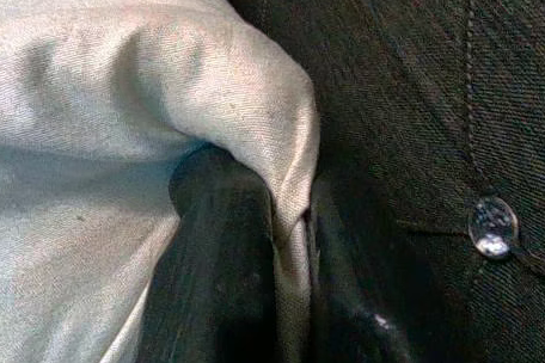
teleop here, will the shiny button at (494,225) fit between the pads at 0.03 m open? Return a boolean.
true

